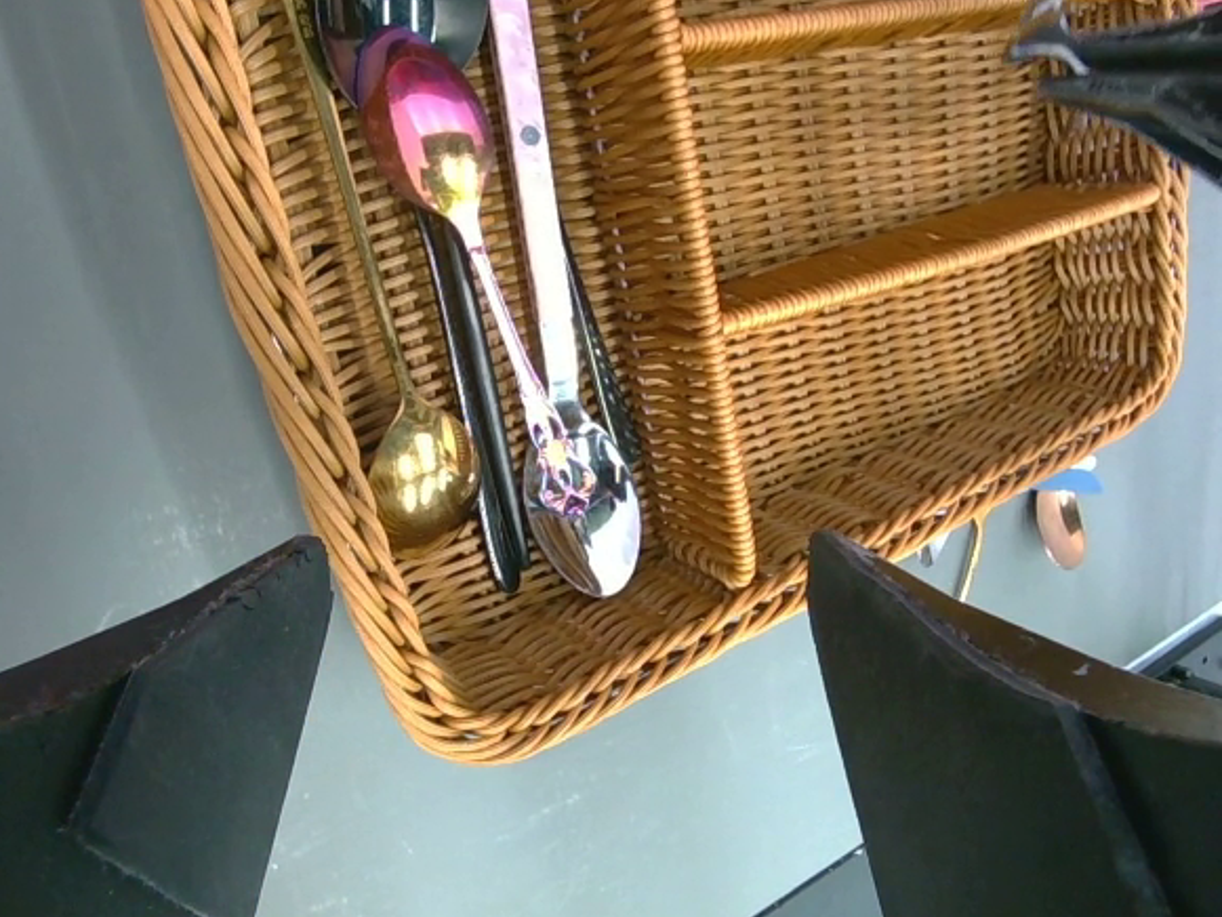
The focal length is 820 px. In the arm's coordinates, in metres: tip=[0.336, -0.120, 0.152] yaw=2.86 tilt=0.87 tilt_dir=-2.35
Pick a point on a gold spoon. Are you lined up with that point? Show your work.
Gold spoon: at (425, 467)
Going straight down, the gripper lands at: (383, 469)
Offset right in the image ≈ 0.014 m
Offset up in the image ≈ -0.001 m
Image right, in the arm's axes = (cos(yaw), sin(yaw)) = (cos(2.86), sin(2.86)) = (-0.961, 0.278)
Image up, in the arm's axes = (-sin(yaw), cos(yaw)) = (-0.278, -0.961)
Move = offset right × image right + offset up × image up = 0.014 × (-0.961, 0.278) + (-0.001) × (-0.278, -0.961) = (-0.013, 0.005) m
Goal = tip + move = (0.336, -0.120) + (-0.013, 0.005) = (0.323, -0.115) m
Length of the move = √((-0.013)² + 0.005²) = 0.014 m
Lined up (within 0.02 m)? 0.014 < 0.02, so yes
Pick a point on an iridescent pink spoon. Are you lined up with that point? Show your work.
Iridescent pink spoon: at (425, 123)
Going straight down, the gripper lands at: (383, 469)
Offset right in the image ≈ 0.009 m
Offset up in the image ≈ 0.097 m
Image right, in the arm's axes = (cos(yaw), sin(yaw)) = (cos(2.86), sin(2.86)) = (-0.961, 0.278)
Image up, in the arm's axes = (-sin(yaw), cos(yaw)) = (-0.278, -0.961)
Move = offset right × image right + offset up × image up = 0.009 × (-0.961, 0.278) + 0.097 × (-0.278, -0.961) = (-0.036, -0.091) m
Goal = tip + move = (0.336, -0.120) + (-0.036, -0.091) = (0.300, -0.211) m
Length of the move = √((-0.036)² + (-0.091)²) = 0.098 m
Lined up (within 0.02 m)? 0.098 ≥ 0.02, so no
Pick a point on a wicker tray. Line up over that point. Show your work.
Wicker tray: at (888, 280)
Going straight down, the gripper lands at: (383, 469)
Offset right in the image ≈ 0.166 m
Offset up in the image ≈ 0.059 m
Image right, in the arm's axes = (cos(yaw), sin(yaw)) = (cos(2.86), sin(2.86)) = (-0.961, 0.278)
Image up, in the arm's axes = (-sin(yaw), cos(yaw)) = (-0.278, -0.961)
Move = offset right × image right + offset up × image up = 0.166 × (-0.961, 0.278) + 0.059 × (-0.278, -0.961) = (-0.176, -0.011) m
Goal = tip + move = (0.336, -0.120) + (-0.176, -0.011) = (0.160, -0.131) m
Length of the move = √((-0.176)² + (-0.011)²) = 0.176 m
Lined up to begin with (within 0.02 m)? 0.176 ≥ 0.02, so no
